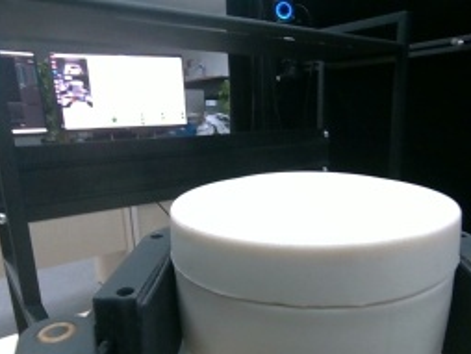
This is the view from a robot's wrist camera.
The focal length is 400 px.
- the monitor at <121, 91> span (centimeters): 57
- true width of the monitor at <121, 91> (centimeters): 31
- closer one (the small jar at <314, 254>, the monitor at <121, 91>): small jar
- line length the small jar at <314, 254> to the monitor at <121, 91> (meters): 1.95
